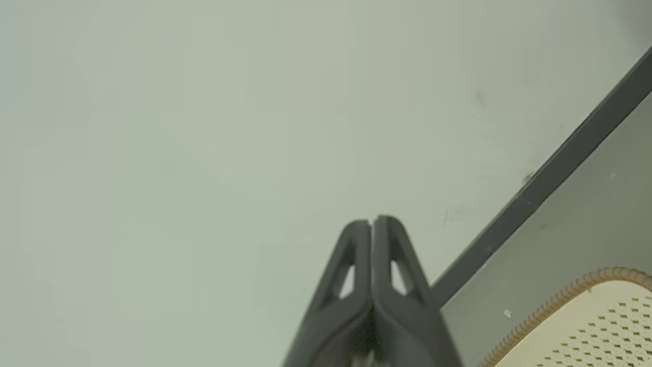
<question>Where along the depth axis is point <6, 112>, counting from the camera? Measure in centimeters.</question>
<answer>Its depth is about 58.6 centimeters.</answer>
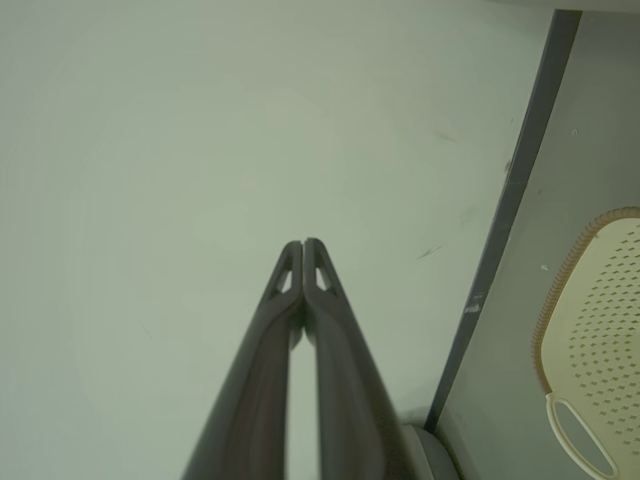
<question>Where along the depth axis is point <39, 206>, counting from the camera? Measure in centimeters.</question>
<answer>Its depth is about 47.8 centimeters.</answer>
